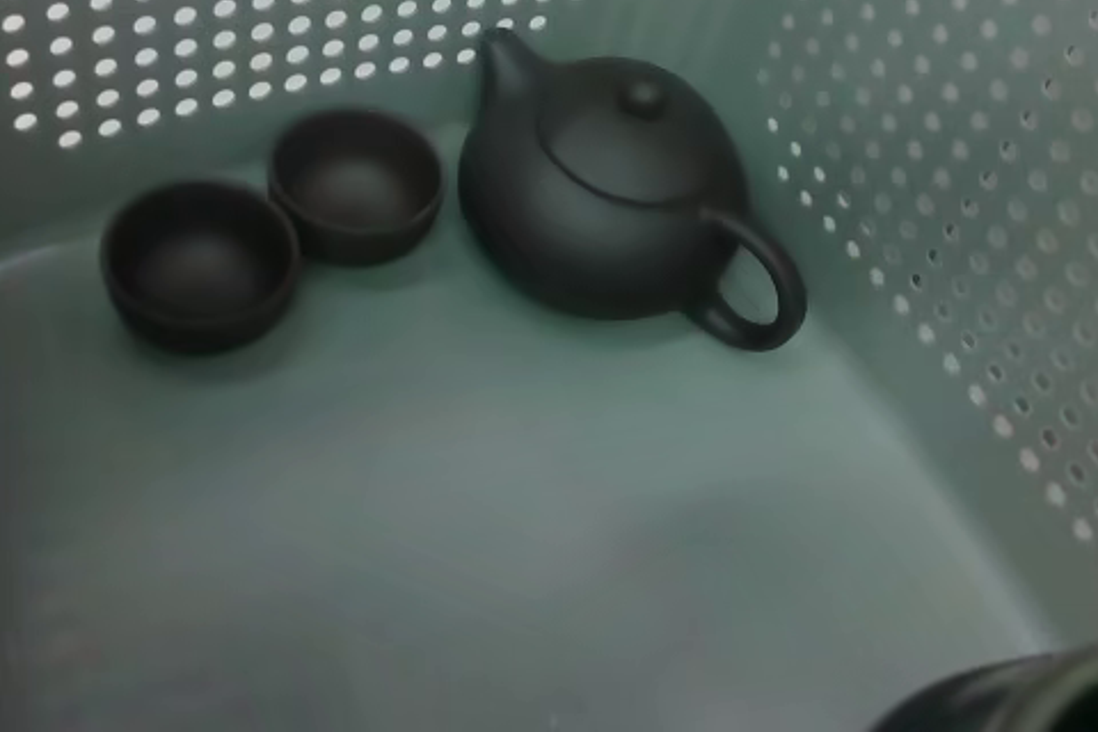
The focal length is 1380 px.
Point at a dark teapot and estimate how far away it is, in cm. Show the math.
Pixel: (602, 193)
Opposite edges: (614, 317), (665, 73)
Span in the image = sqrt((665 - 614)^2 + (317 - 73)^2) = 249 px
Real span: about 7.0 cm
Distance = focal length * real span / span in the image = 1380 * 7.0 / 249 = 38.8 cm
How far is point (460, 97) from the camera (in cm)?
41.6
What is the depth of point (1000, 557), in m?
0.359
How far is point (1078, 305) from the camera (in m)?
0.324
